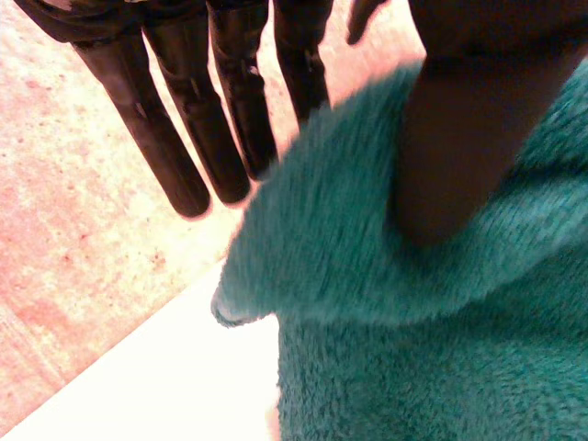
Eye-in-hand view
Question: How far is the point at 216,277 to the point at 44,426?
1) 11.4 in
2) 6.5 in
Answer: 1

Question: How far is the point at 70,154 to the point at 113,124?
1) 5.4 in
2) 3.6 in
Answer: 2

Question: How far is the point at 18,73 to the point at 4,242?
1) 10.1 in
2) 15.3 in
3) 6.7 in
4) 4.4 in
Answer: 1

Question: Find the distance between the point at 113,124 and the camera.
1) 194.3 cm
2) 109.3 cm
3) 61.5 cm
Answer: 3

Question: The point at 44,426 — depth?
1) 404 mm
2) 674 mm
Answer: 1

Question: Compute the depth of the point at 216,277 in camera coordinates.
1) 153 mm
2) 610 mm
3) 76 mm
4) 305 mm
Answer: 2

